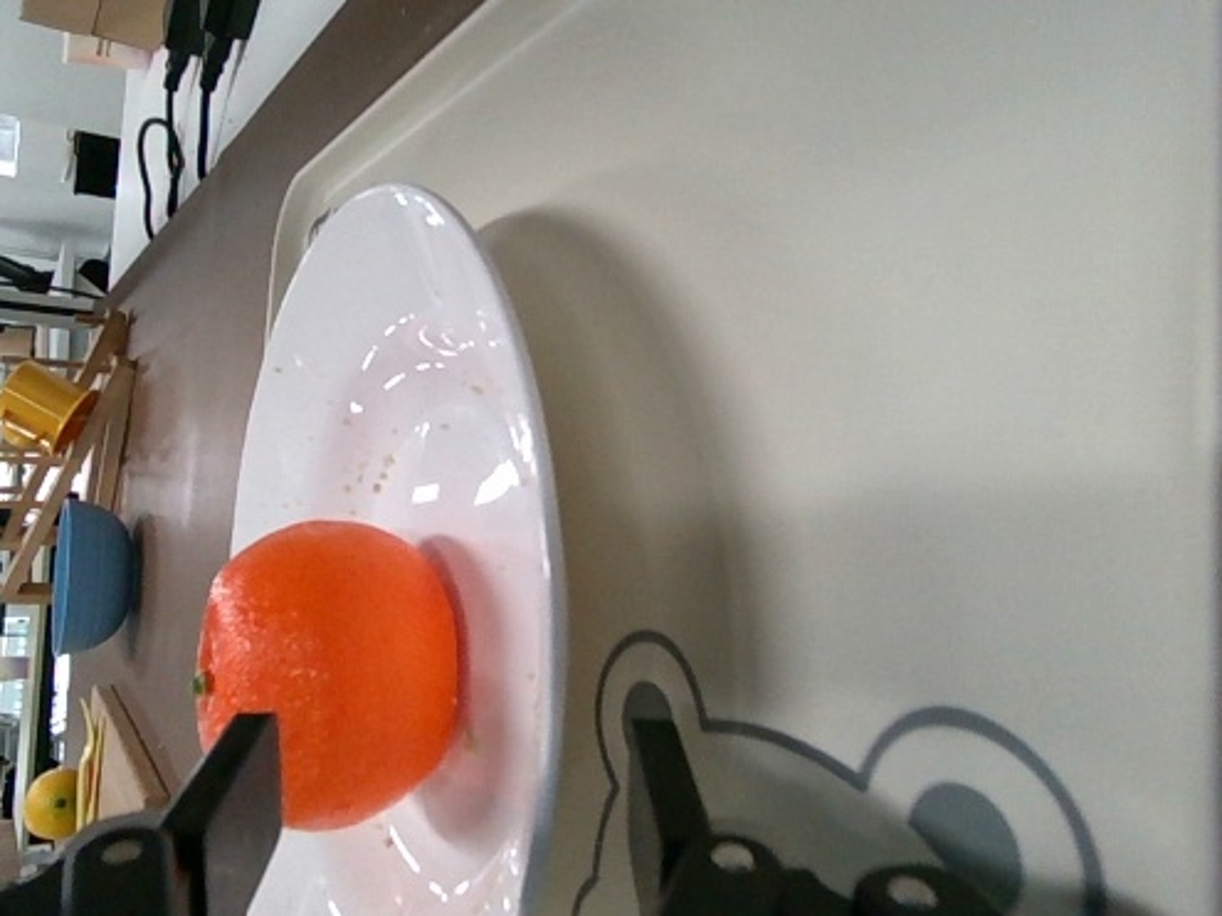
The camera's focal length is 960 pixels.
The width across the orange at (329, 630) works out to 0.060 m.
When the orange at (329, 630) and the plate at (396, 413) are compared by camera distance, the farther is the plate.
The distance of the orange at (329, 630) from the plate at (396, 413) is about 0.078 m.
